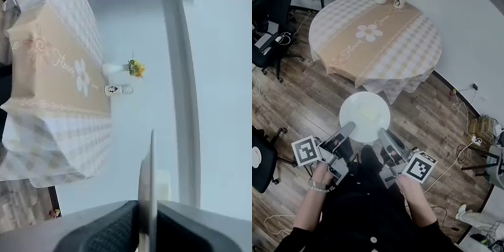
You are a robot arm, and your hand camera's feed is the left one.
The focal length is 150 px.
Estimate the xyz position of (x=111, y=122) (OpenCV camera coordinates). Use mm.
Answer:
(-121, -29, 1253)

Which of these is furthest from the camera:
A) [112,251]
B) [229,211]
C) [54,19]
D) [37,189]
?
[37,189]

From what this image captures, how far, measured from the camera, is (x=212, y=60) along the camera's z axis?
1063mm

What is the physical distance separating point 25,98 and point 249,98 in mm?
1459

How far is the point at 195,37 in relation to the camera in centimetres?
108.2

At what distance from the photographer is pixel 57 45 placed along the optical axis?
0.425 metres

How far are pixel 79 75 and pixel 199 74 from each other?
0.918 metres

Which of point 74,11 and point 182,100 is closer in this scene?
point 74,11

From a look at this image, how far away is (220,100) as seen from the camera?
1.046m

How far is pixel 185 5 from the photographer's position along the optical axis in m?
1.098

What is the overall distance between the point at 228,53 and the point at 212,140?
2.538ft

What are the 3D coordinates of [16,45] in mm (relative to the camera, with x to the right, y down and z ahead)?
(-282, -202, 316)

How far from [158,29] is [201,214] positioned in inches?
60.62

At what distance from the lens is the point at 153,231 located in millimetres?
86

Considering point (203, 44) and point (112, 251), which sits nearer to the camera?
point (112, 251)

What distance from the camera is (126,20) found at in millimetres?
1289

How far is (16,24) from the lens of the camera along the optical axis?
307 mm

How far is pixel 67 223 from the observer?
74 millimetres

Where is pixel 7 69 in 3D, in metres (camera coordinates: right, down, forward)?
(-0.868, -0.405, 0.921)

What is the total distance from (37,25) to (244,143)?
143.8cm

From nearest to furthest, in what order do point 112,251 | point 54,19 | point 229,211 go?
point 112,251
point 54,19
point 229,211

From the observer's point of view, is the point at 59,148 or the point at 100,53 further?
the point at 100,53

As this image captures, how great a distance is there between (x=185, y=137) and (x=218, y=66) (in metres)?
0.659
